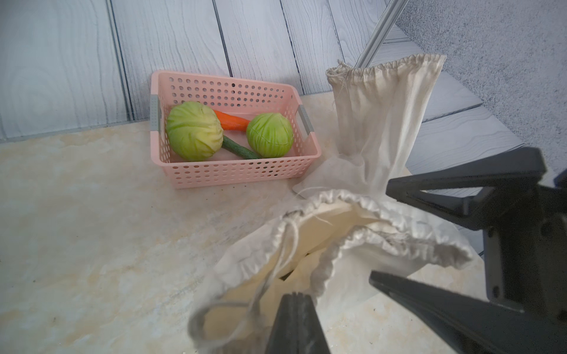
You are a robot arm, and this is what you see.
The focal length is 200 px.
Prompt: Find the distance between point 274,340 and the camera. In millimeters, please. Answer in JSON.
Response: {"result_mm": 64}

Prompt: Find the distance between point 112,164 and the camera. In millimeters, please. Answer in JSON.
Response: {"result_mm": 335}

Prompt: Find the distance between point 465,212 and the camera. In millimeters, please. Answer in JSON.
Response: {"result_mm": 143}

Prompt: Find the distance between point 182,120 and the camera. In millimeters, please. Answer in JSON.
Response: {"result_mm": 319}

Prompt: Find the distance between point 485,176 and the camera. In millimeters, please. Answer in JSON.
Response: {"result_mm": 112}

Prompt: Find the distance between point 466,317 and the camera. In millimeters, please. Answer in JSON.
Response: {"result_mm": 84}

